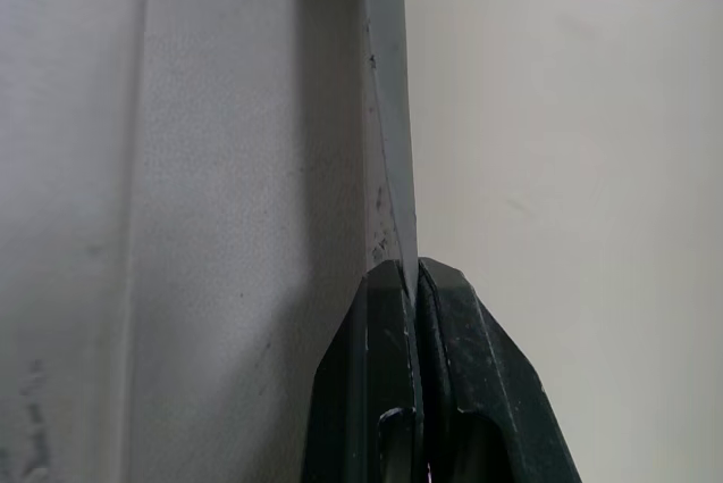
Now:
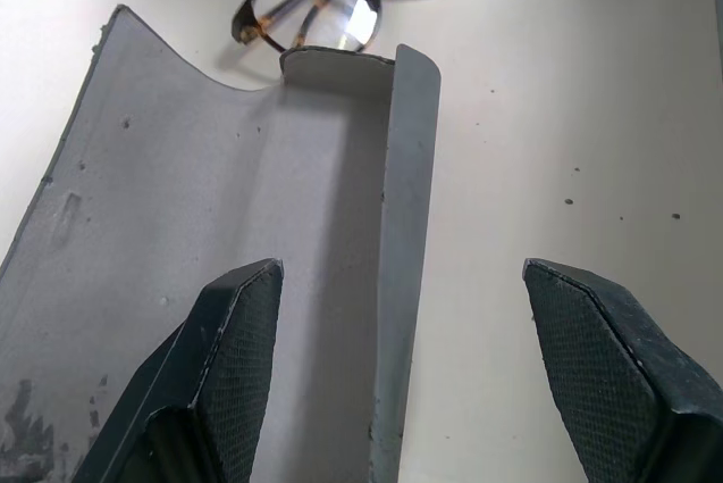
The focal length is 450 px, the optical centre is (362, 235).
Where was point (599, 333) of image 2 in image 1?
on the gripper
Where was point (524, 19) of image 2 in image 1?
out of view
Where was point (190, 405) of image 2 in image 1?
on the gripper
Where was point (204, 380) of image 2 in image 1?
on the gripper
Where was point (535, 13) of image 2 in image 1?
out of view
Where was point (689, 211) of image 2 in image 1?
out of view
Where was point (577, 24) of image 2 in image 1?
out of view
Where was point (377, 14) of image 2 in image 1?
out of view
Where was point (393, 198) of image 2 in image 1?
moved
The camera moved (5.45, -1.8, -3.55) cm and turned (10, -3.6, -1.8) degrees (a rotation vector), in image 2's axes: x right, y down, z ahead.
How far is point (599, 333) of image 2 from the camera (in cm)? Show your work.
In image 1: it moves with the camera, so can't triangulate
Estimated depth ≈ 7.1 cm
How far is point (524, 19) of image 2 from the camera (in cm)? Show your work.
In image 1: out of view, so can't triangulate
Estimated depth ≈ 18.7 cm
